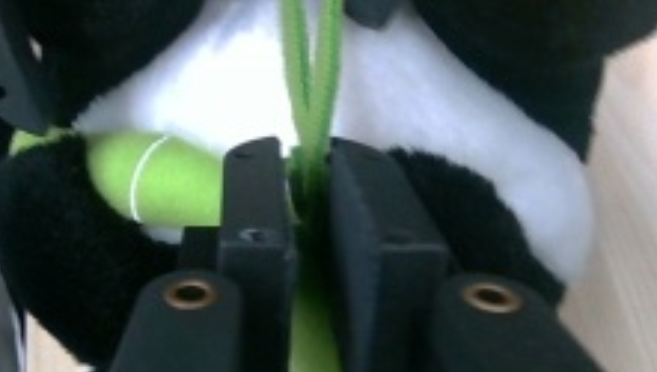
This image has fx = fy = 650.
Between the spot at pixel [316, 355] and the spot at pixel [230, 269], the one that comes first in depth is the spot at pixel [230, 269].
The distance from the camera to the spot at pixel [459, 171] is 5.0 inches.
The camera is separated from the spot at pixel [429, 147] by 5.3 inches.
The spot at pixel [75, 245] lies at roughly 5.1 inches from the camera.
